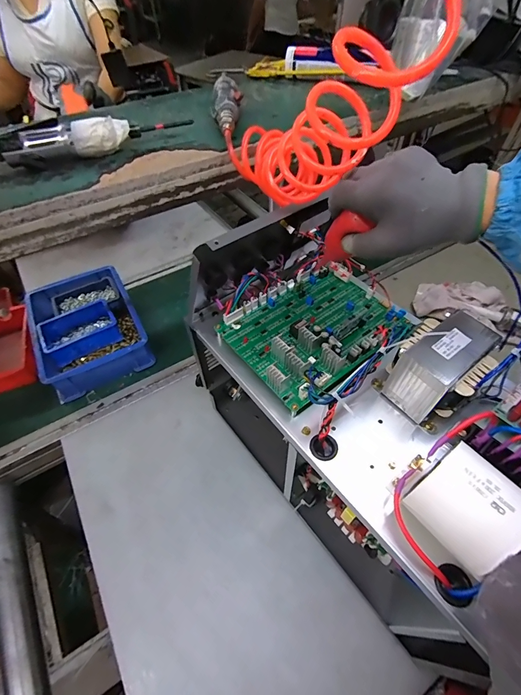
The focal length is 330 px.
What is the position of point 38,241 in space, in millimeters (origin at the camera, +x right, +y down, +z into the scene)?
(-287, -137, 432)

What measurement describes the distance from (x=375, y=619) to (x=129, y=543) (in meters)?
0.37

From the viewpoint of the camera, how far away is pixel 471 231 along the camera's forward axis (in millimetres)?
285

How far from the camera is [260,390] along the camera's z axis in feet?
1.33

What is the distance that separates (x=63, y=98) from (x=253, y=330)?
82.9 centimetres

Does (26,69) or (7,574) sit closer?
(7,574)

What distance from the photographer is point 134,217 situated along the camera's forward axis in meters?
0.48

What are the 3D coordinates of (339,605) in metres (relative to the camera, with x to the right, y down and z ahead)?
(0.114, 0.370, 0.481)

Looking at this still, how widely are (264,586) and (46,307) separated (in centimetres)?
73.6

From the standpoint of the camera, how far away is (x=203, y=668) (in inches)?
17.46

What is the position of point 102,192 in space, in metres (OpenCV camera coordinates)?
(-0.205, -0.200, 0.434)

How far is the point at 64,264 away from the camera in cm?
99.1

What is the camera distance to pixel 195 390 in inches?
27.08

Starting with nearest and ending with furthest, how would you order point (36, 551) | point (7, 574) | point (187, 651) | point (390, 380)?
point (390, 380), point (187, 651), point (7, 574), point (36, 551)

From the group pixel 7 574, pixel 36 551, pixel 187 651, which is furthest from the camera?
pixel 36 551

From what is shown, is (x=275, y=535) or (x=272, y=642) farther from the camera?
(x=275, y=535)

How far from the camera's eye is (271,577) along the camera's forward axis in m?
0.50

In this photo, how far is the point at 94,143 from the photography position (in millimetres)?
459

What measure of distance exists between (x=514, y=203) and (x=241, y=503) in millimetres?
531

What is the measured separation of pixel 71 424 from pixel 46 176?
0.45m

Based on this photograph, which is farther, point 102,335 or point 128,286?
point 128,286

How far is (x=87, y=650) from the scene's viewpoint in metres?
0.63

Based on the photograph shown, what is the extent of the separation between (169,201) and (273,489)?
1.604 feet
